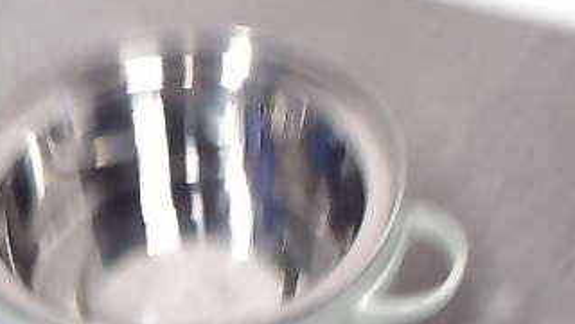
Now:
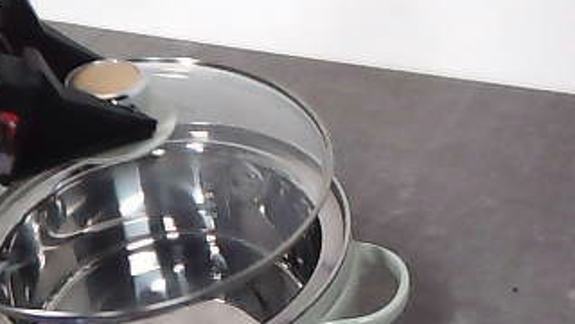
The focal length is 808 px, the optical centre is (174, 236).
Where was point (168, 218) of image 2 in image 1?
[190, 160]
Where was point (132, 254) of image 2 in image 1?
[145, 195]
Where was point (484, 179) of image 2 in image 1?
[542, 135]
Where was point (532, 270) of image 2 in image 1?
out of view
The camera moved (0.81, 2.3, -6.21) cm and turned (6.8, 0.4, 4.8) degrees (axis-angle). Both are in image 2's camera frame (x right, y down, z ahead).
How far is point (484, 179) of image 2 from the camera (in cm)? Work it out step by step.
Same point in image 1: (542, 135)
Lens distortion: small
With the camera's turn undone = (542, 135) rotated by (-6.8, -0.4, -4.8) degrees = (526, 202)
Shift in x = 526 - 484 = 42 px
Pixels from centre = 526 - 174 = 352 px
Depth = (focal length · move right - pixels from centre · move ahead) / shift = (808 · 0.81 - 352 · (-6.21)) / 42 = (654.48 - (-2185.92)) / 42 = 2840.4 / 42 = 67.6 cm
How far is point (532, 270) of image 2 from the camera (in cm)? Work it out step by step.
Same point in image 1: out of view, so can't triangulate
Depth by eye ≈ 59.8 cm
